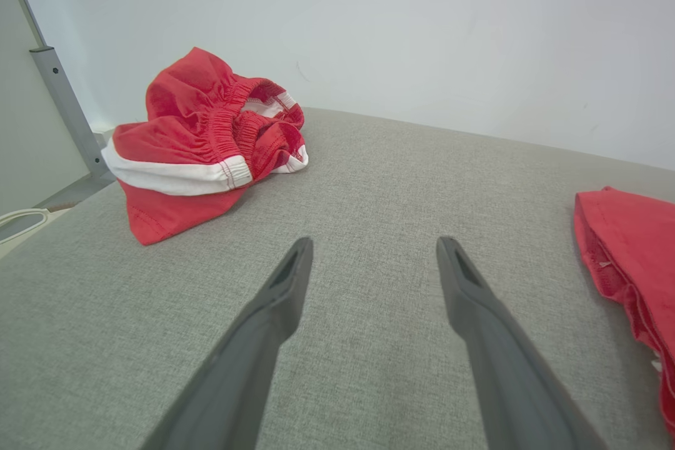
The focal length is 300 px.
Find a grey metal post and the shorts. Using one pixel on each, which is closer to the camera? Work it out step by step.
Grey metal post: pixel (64, 106), depth ~ 63.5 cm
Shorts: pixel (202, 144), depth ~ 23.0 cm
Depths: 23.0 < 63.5
Closer: shorts
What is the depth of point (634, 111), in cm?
51.7
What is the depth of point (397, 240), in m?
0.234
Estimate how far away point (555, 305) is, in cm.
19.9
